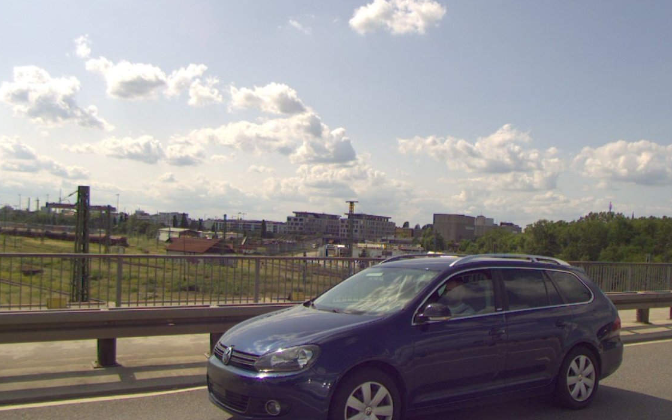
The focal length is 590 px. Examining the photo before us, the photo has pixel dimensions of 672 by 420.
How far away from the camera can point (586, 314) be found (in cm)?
601

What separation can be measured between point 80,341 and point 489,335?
5.12m

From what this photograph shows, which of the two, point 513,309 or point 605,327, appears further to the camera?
point 605,327

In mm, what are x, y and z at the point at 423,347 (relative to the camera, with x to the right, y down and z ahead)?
(695, 1049, 4637)

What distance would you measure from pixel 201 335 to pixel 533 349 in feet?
15.1

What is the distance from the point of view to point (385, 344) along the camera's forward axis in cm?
455

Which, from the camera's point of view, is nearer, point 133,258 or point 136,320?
point 136,320

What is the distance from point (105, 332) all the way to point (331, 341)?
10.4 feet

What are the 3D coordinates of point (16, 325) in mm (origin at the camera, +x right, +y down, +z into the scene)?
(-3292, 1139, 6008)

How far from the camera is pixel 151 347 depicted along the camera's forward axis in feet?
23.8

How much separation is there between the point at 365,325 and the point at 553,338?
6.97 feet

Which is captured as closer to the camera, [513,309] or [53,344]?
[513,309]

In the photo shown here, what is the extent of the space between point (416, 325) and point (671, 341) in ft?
24.0

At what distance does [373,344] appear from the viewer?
14.6 feet

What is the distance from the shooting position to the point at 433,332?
482 cm

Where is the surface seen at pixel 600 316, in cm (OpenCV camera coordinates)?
(274, 106, 607)

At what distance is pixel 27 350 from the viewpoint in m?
6.93

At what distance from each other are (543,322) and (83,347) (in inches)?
209

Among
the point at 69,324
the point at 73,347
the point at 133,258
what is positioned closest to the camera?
the point at 69,324

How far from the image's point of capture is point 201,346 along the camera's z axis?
7.48 metres

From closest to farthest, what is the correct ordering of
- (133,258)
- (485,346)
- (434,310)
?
(434,310)
(485,346)
(133,258)

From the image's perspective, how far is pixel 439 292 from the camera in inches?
198

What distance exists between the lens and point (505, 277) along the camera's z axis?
18.3 feet
